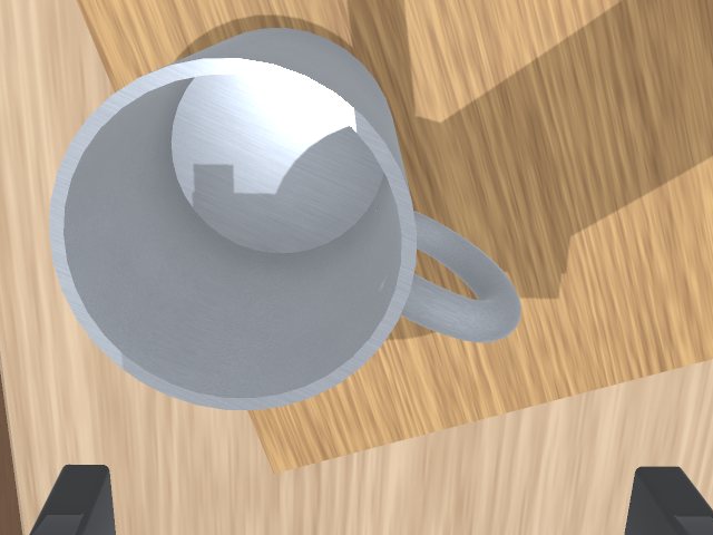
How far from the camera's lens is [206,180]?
251 millimetres

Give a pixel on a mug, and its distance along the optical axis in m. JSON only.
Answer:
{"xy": [255, 227], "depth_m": 0.257}

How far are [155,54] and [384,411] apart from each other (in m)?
0.14

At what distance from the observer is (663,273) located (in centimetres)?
26.6

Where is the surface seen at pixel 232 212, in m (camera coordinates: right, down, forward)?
(-0.041, -0.018, 0.255)

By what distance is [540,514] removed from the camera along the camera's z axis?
30.0 centimetres

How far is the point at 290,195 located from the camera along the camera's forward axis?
25.3 cm

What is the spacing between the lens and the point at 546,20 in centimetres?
23.9

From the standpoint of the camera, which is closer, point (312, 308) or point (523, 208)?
point (312, 308)

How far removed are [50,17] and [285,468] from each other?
176mm

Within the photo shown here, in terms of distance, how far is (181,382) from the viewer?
0.17 meters

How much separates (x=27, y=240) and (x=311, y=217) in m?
0.10

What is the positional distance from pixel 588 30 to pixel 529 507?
17.1 cm

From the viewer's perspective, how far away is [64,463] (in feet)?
0.97

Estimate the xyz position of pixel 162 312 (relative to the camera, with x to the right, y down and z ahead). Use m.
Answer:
(-0.048, 0.011, 0.191)

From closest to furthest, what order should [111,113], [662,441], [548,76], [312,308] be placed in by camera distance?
[111,113] < [312,308] < [548,76] < [662,441]

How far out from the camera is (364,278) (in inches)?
7.87

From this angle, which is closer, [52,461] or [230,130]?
[230,130]
